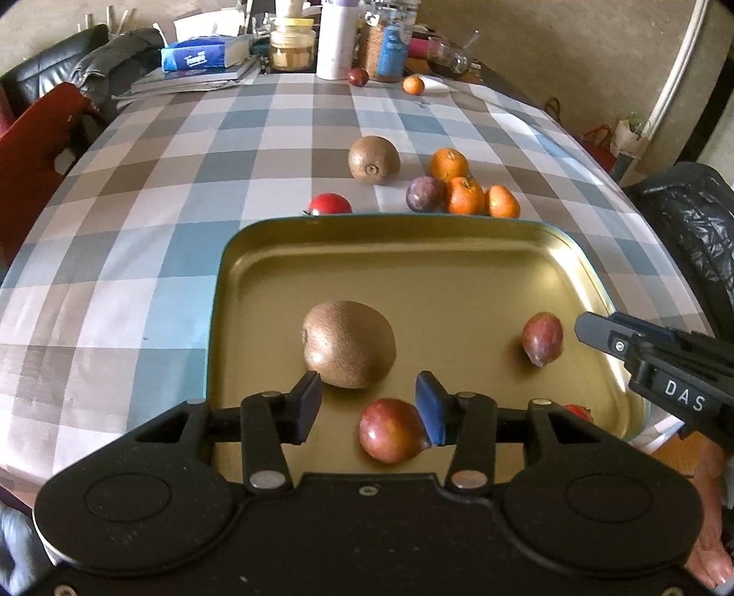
In a depth visualization where nearer surfaces are drawn brighter, which would appear darker, the brown kiwi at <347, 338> or the white bottle at <337, 34>?
1: the white bottle
2: the brown kiwi
1: the white bottle

Sweeping your gaze down the frame from its upper edge, which would you notice first, the brown kiwi or the white bottle at <337, 34>?
1: the white bottle
2: the brown kiwi
1: the white bottle

